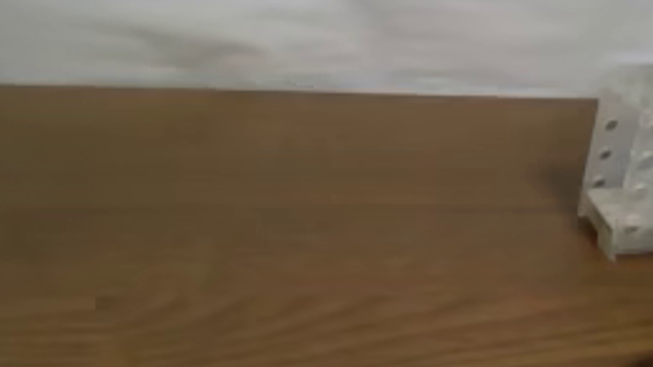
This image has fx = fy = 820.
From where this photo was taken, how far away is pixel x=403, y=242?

I'd estimate 457 millimeters.

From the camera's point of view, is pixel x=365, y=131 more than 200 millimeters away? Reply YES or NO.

YES

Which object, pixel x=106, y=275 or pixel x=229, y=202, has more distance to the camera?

Pixel x=229, y=202 is deeper.

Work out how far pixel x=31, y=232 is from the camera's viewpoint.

Looks like 464 millimeters.

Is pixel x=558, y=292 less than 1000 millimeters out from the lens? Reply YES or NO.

YES

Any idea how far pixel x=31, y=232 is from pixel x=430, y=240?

About 221 millimeters.

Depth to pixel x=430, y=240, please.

Its depth is about 460 millimeters.

